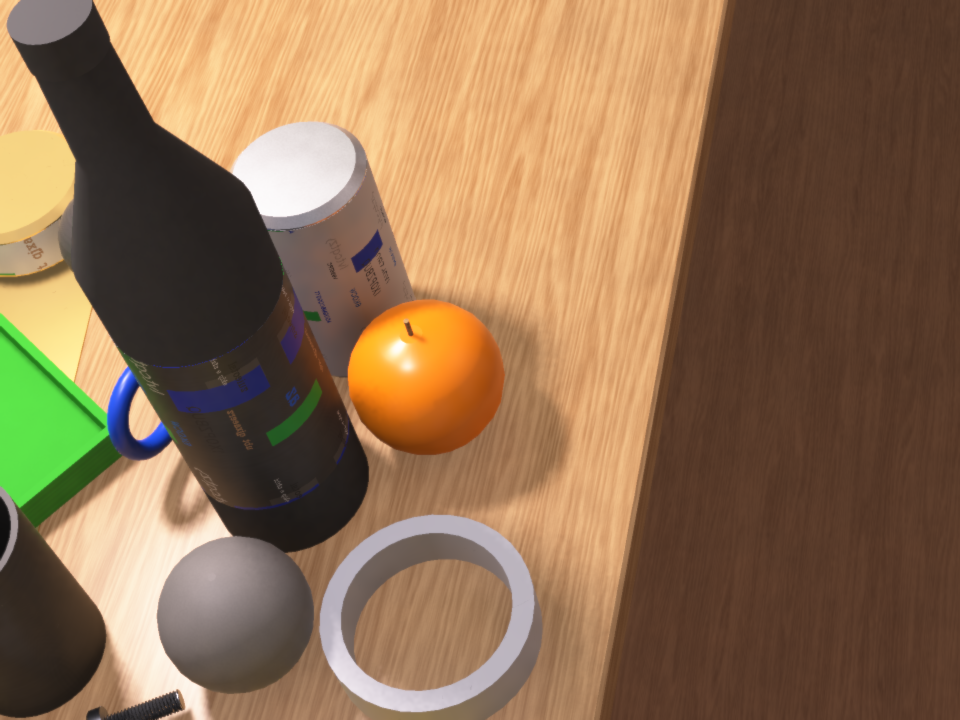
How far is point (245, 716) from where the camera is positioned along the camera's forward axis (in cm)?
71.2

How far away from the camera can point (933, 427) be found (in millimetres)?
1621

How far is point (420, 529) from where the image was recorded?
2.376ft

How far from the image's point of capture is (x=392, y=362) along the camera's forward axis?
2.395 feet

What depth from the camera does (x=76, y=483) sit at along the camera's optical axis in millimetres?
795

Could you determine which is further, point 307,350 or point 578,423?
point 578,423

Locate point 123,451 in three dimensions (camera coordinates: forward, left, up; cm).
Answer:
(75.7, 16.7, -4.3)

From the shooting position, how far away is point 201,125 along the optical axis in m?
0.943

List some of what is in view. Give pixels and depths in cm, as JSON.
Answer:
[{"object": "ball", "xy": [235, 615], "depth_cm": 67.1}, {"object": "can", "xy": [327, 230], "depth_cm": 72.4}]

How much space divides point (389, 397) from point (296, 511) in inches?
2.63

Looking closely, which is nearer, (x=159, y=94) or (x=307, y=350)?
(x=307, y=350)

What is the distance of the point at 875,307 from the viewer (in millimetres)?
1720

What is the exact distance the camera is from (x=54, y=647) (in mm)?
705

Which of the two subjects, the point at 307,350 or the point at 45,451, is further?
the point at 45,451

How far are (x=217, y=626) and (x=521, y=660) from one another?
12.8 centimetres

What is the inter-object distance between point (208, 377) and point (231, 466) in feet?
0.212

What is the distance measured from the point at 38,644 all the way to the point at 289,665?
0.356ft

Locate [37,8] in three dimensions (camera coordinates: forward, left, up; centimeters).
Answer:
(54.6, 14.9, 11.9)
